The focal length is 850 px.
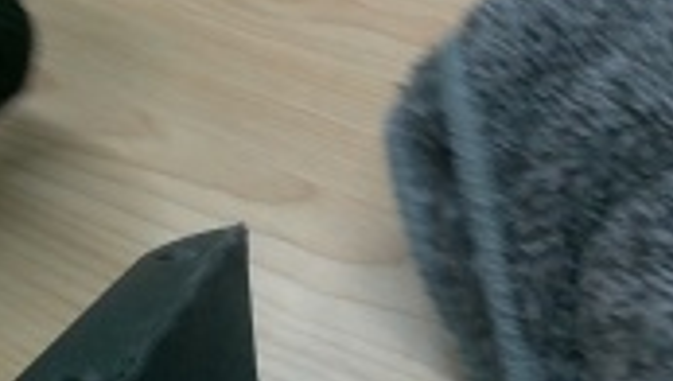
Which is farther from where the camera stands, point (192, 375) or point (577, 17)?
point (577, 17)

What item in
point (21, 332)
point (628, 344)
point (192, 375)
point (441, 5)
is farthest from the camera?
point (441, 5)

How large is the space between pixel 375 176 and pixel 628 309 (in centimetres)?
9.0

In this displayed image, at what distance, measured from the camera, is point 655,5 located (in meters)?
0.142

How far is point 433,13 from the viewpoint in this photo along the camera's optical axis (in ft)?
0.745

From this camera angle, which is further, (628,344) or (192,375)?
(628,344)

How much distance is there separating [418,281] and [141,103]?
92mm

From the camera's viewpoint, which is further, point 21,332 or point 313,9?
point 313,9

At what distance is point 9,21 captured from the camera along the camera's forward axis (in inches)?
7.94

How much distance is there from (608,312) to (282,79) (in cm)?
12.6

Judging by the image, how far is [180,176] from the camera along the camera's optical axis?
0.685 feet

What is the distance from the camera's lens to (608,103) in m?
0.132

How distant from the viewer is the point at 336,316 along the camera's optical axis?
17.7 cm

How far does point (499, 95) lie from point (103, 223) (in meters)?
0.104

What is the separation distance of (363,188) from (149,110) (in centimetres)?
6.3

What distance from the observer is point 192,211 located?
20.2cm

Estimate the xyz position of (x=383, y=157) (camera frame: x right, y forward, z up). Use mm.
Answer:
(12, 200, 8)

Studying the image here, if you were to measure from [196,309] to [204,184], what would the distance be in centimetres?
12.5

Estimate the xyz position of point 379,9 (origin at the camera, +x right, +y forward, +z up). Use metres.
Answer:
(0.012, 0.232, 0.049)

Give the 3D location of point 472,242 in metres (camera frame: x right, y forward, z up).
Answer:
(0.024, 0.143, -0.009)

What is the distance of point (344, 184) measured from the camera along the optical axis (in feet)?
0.648

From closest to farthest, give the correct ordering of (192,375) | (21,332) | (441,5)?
(192,375)
(21,332)
(441,5)

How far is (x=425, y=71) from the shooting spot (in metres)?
0.155
